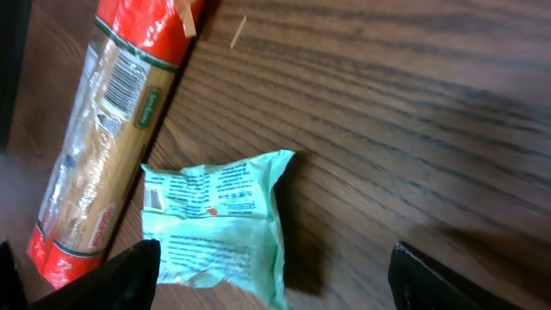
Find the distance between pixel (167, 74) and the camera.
19.2cm, roughly.
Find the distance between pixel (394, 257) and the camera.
9.1cm, roughly.
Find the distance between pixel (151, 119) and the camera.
20.4cm, roughly.
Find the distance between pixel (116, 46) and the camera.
18.7cm, roughly.
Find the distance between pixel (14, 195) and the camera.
43.5cm, roughly.
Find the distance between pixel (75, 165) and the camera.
21.5cm, roughly.
